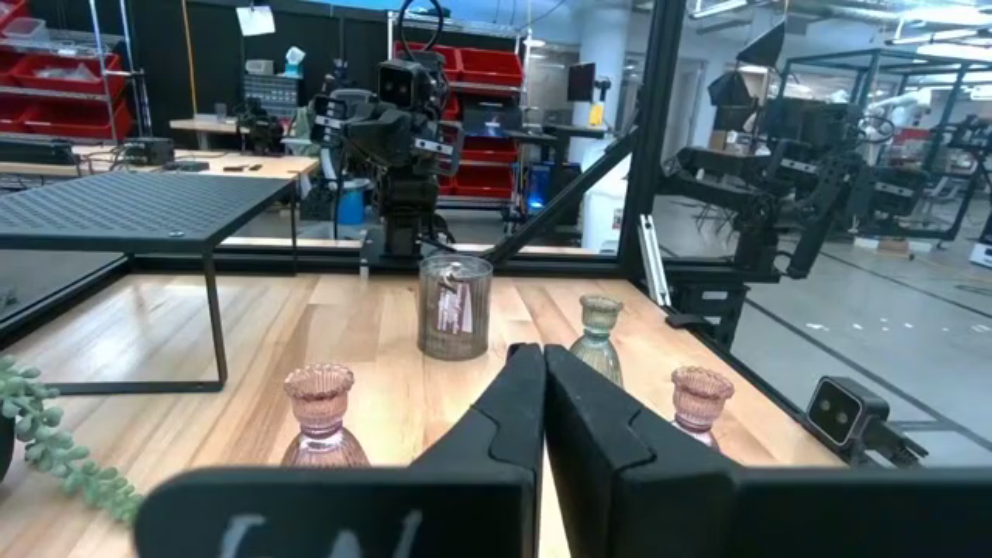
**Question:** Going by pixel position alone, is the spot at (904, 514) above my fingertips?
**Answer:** nope

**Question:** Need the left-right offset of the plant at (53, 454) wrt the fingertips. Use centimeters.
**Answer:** 28.7 cm left

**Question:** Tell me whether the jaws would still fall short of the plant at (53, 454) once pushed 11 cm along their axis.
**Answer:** yep

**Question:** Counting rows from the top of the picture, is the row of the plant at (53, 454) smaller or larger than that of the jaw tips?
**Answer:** larger

